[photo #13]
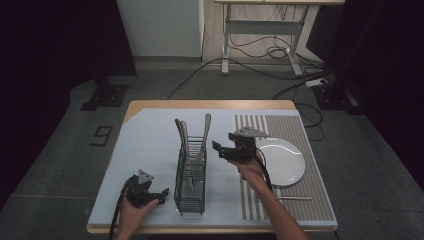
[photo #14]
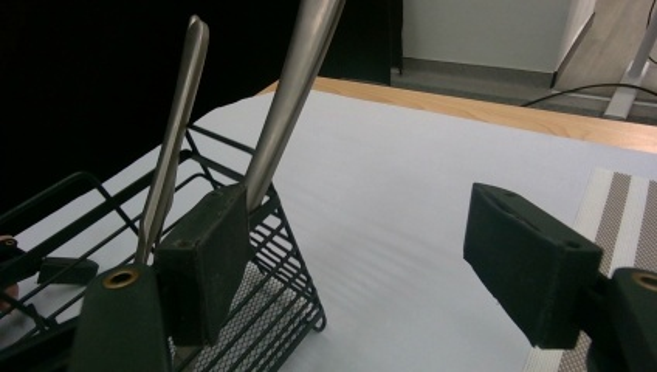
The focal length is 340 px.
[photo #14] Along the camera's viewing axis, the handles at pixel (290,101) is 0.122 meters out.
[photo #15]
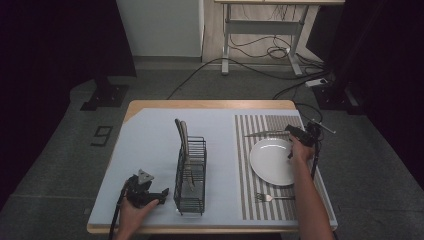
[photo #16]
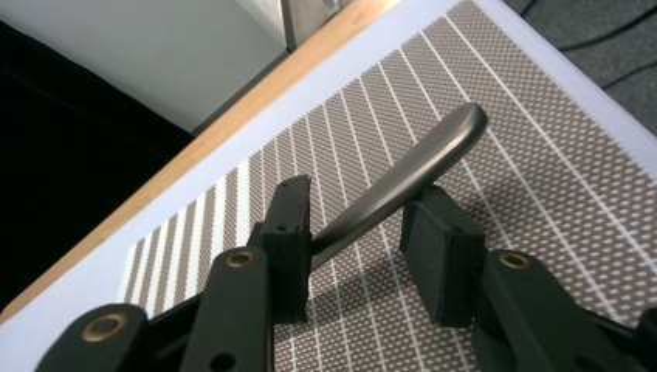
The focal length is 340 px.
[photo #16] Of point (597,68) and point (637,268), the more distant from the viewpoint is point (597,68).
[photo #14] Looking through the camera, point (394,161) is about 0.352 meters away.
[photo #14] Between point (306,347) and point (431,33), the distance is 1.837 meters.
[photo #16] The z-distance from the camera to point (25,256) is 1.190 meters.
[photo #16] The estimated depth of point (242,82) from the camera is 1.748 meters.
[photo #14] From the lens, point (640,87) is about 1.348 meters away.
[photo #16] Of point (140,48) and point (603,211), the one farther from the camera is point (140,48).
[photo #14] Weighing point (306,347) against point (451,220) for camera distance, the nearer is point (306,347).
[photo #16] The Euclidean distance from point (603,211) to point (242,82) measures 1.818 meters.
